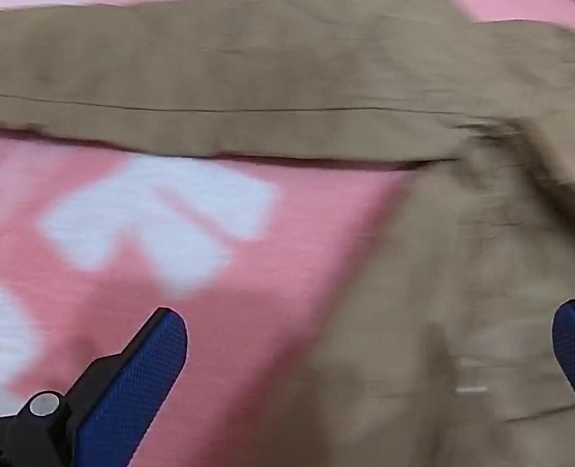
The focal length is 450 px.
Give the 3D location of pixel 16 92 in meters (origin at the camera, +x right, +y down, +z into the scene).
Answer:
(-0.151, -0.068, 0.203)

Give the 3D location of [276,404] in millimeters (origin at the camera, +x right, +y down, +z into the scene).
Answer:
(-5, 57, 142)

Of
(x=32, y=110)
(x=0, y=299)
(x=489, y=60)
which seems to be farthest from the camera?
(x=489, y=60)

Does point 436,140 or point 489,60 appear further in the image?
point 489,60

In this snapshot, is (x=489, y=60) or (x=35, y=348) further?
(x=489, y=60)

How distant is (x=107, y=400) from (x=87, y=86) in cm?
18.9

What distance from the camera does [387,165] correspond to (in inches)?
9.51

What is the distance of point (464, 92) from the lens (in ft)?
0.797

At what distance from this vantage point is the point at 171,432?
0.152 metres

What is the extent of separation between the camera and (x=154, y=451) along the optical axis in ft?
0.483

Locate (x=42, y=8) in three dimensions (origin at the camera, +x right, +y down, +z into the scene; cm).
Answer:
(-17.3, -14.1, 24.2)

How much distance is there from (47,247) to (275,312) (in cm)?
10.5

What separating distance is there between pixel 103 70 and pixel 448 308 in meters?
0.212

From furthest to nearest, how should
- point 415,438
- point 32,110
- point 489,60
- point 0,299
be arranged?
point 489,60, point 32,110, point 0,299, point 415,438

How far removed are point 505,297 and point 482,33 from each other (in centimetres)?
21.1

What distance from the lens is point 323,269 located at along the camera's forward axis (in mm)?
202

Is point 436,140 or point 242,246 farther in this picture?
point 436,140

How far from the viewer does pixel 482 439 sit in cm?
14.1

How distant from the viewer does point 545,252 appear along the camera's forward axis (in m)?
0.187

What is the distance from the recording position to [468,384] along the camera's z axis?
15.2cm

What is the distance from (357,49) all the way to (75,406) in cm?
23.9

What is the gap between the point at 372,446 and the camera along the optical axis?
13.6 centimetres

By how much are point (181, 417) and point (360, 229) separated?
12.1 centimetres
